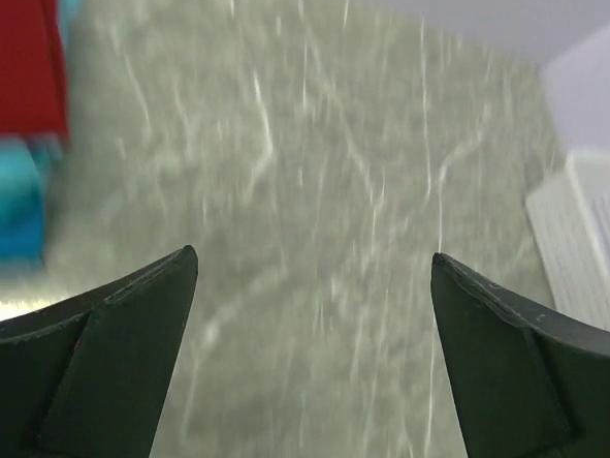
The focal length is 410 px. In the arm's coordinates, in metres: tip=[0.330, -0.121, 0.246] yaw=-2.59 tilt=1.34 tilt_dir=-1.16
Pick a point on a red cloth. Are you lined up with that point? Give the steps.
Red cloth: at (33, 72)
Going straight down, the gripper lands at: (174, 331)
Error right in the picture ≈ -0.128 m
Error up in the picture ≈ 0.128 m
Picture right, in the arm's axes = (cos(yaw), sin(yaw)) = (cos(-2.59), sin(-2.59)) = (-0.852, -0.524)
Picture up, in the arm's axes = (-sin(yaw), cos(yaw)) = (0.524, -0.852)
Move = error right × picture right + error up × picture up = -0.128 × (-0.852, -0.524) + 0.128 × (0.524, -0.852) = (0.176, -0.042) m
New position = tip + move = (0.330, -0.121) + (0.176, -0.042) = (0.506, -0.163) m
Distance to move = √(0.176² + (-0.042)²) = 0.181 m
Lined up (within 0.02 m)? 0.181 ≥ 0.02, so no
